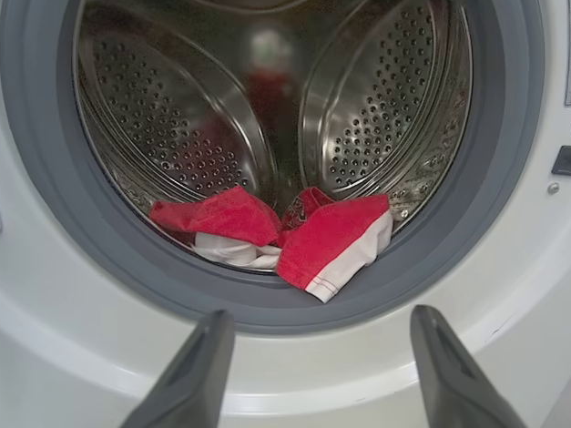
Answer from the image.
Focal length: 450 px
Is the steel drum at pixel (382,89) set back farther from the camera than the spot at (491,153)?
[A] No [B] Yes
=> B
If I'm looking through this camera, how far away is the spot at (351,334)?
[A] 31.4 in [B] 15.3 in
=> B
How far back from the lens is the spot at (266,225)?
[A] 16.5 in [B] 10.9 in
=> A
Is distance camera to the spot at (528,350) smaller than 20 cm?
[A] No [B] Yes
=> A
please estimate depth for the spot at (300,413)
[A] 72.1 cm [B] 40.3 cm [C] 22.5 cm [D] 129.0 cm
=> B
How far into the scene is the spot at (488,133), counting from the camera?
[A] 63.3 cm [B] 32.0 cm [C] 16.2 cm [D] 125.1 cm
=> B
